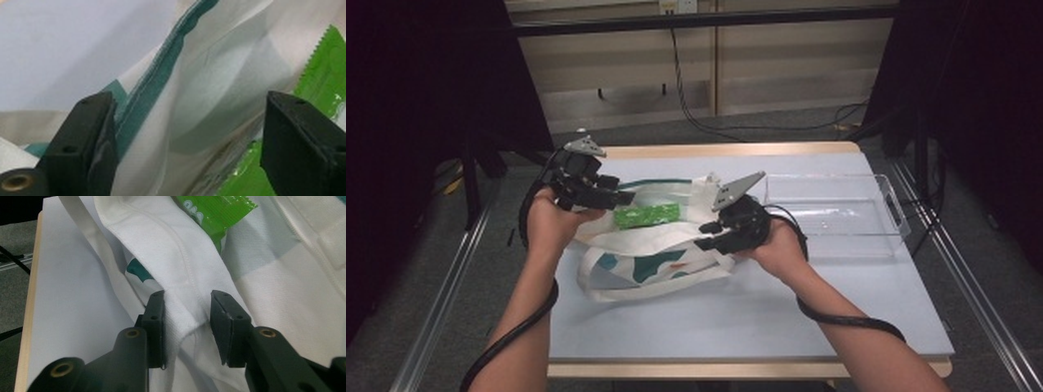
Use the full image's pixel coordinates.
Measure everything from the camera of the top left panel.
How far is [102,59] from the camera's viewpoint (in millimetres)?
322

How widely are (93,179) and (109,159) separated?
1.5 centimetres

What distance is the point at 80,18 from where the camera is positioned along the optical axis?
13.48 inches

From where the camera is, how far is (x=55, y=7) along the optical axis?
348mm

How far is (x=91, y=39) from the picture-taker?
1.085ft

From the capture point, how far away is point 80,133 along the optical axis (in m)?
0.080

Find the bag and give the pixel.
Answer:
(193, 41)

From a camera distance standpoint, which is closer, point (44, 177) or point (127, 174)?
point (44, 177)

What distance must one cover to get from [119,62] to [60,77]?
54 millimetres

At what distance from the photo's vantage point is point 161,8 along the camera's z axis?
351 mm

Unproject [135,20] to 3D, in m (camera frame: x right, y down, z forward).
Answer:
(-0.037, -0.076, 0.344)

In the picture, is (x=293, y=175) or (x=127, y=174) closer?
(x=293, y=175)

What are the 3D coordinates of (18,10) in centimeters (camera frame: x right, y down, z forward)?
(-15.5, -8.8, 34.4)

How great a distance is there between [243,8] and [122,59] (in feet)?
0.528

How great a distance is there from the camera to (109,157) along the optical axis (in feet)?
0.303

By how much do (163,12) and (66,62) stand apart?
10.8 centimetres

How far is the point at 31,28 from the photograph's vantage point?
33.5 cm

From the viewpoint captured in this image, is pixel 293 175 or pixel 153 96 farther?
pixel 153 96
